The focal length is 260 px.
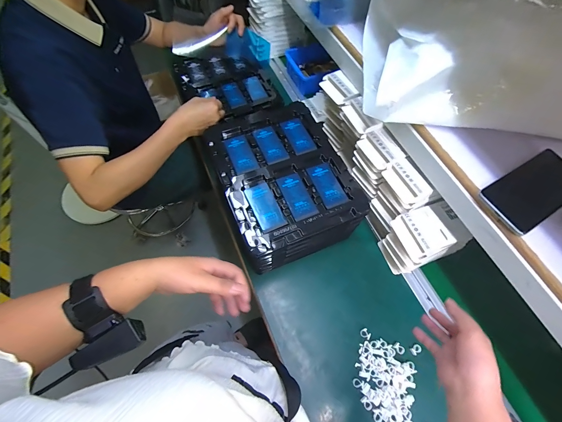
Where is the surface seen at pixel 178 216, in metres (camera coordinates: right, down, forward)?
(-0.539, 0.029, 1.361)

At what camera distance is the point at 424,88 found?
0.386m

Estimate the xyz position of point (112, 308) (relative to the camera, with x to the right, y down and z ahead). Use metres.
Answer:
(-0.193, 0.111, 0.295)

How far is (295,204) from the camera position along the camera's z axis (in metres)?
0.440

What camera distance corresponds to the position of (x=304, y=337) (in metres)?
0.485

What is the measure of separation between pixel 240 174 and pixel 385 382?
1.478ft

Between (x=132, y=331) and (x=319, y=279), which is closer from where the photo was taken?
(x=132, y=331)

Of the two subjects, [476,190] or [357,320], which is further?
[357,320]

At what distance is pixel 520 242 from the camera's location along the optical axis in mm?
343

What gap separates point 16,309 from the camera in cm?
25.9

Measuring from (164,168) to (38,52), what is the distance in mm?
409

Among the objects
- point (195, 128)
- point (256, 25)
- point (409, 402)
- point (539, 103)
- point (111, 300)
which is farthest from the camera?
point (256, 25)

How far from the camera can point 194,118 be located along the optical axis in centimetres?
54.2

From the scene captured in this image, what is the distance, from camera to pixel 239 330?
3.609ft

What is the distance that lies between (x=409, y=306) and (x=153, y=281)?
46.8 cm

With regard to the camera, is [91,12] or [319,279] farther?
[91,12]

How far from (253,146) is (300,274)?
0.896ft

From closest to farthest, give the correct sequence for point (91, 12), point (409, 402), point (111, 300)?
point (111, 300), point (409, 402), point (91, 12)

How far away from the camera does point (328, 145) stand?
0.497m

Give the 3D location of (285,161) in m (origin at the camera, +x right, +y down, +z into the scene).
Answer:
(0.008, -0.093, 0.483)

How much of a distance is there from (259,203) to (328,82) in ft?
1.064

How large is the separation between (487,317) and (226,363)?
52.8 cm

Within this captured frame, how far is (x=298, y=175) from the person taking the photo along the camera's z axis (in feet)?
1.540
